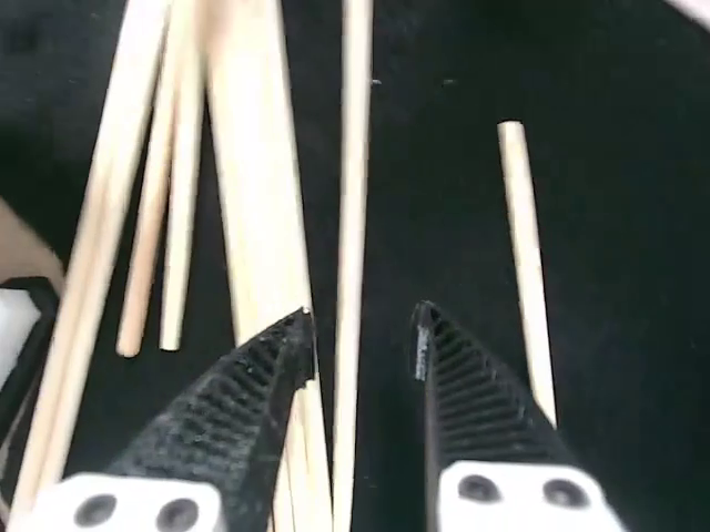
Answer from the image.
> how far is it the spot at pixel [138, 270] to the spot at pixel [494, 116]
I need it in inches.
4.8 in
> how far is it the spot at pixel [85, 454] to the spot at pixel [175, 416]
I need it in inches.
3.3 in
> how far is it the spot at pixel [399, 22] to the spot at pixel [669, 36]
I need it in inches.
3.4 in
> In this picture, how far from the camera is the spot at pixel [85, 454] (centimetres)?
15.3 cm
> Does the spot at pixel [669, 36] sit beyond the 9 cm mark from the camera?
yes
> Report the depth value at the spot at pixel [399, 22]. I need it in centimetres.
16.1 cm
